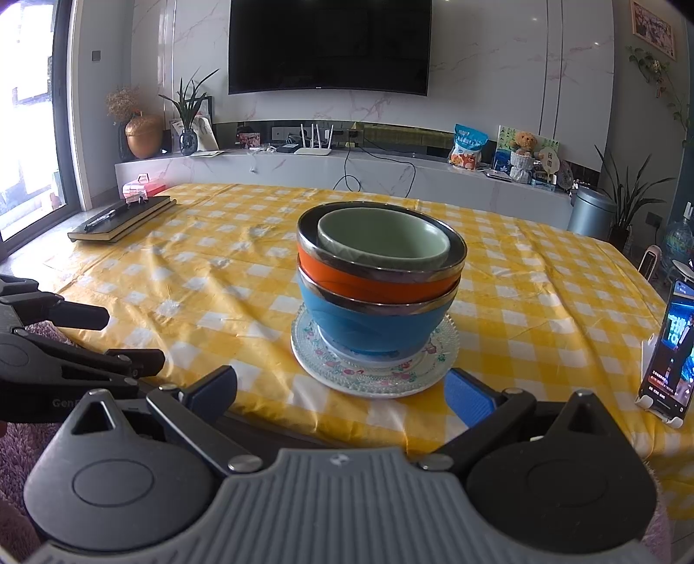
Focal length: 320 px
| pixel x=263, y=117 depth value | 1.82 metres |
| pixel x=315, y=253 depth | 0.20 metres |
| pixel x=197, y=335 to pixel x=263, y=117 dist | 1.94 metres |
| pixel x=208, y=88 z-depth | 1.74 metres |
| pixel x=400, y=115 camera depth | 1.64 metres |
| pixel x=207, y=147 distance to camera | 1.87 metres |
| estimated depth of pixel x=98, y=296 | 0.33 metres |
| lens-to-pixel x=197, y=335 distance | 0.29 metres |
